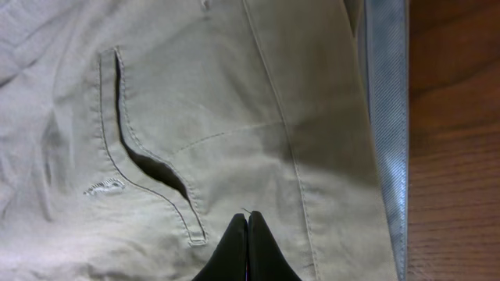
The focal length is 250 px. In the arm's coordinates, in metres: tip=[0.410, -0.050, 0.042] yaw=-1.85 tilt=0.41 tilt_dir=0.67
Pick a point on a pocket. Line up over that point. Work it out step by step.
Pocket: pixel (151, 175)
Where the gripper would land: (273, 191)
Offset right in the image ≈ -0.077 m
Offset up in the image ≈ 0.001 m
Image right, in the arm's axes = (cos(yaw), sin(yaw)) = (cos(-1.85), sin(-1.85)) = (-0.276, -0.961)
Image up, in the arm's axes = (-sin(yaw), cos(yaw)) = (0.961, -0.276)
Move = offset right * image right + offset up * image up = -0.077 * (-0.276, -0.961) + 0.001 * (0.961, -0.276) = (0.022, 0.074) m
Target = tip + move = (0.410, -0.050) + (0.022, 0.074) = (0.432, 0.024) m
Distance to move = sqrt(0.022^2 + 0.074^2) = 0.077 m
Lined up before moving (within 0.02 m)? 0.077 >= 0.02, so no
